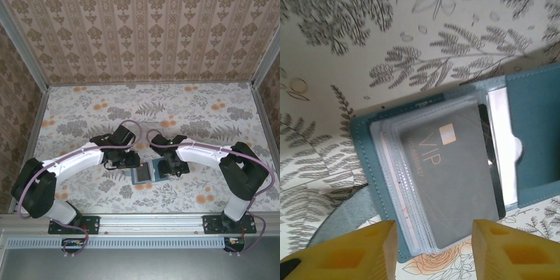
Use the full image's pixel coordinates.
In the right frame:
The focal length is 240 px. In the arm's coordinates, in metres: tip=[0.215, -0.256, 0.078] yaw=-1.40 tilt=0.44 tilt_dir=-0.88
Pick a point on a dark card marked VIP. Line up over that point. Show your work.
Dark card marked VIP: pixel (446, 172)
Going straight down, the gripper lands at: (398, 179)
Offset right in the image ≈ 0.031 m
Offset up in the image ≈ 0.001 m
Image right, in the arm's axes = (cos(yaw), sin(yaw)) = (cos(-1.40), sin(-1.40)) = (0.170, -0.985)
Image up, in the arm's axes = (-sin(yaw), cos(yaw)) = (0.985, 0.170)
Move = offset right · image right + offset up · image up = 0.031 · (0.170, -0.985) + 0.001 · (0.985, 0.170) = (0.006, -0.030) m
New position = tip + move = (0.215, -0.256) + (0.006, -0.030) = (0.221, -0.286) m
Length of the move = √(0.006² + (-0.030)²) = 0.031 m
Lined up before moving (within 0.02 m)? 0.031 ≥ 0.02, so no
